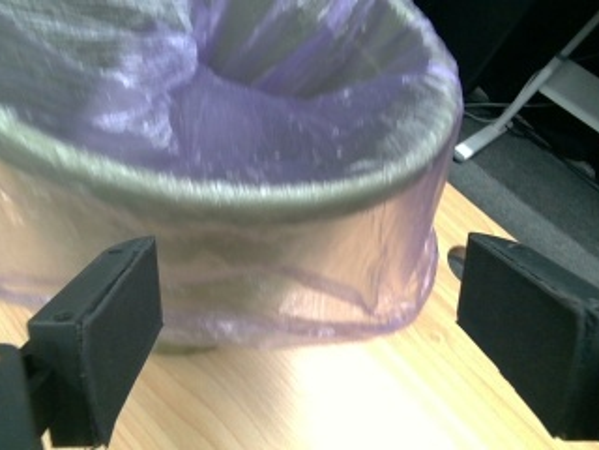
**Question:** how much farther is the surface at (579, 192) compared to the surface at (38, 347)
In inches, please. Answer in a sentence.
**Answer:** The difference in camera distance, the surface at (579, 192) minus the surface at (38, 347), is 69.1 inches.

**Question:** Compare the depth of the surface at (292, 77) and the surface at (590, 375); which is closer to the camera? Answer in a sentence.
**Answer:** Comparing the surface at (292, 77) and the surface at (590, 375), the smaller distance from the camera belongs to the surface at (590, 375).

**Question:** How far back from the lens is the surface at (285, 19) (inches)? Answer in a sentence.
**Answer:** The scene depth at the surface at (285, 19) is 9.4 inches.

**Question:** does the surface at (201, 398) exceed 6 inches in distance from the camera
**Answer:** Yep

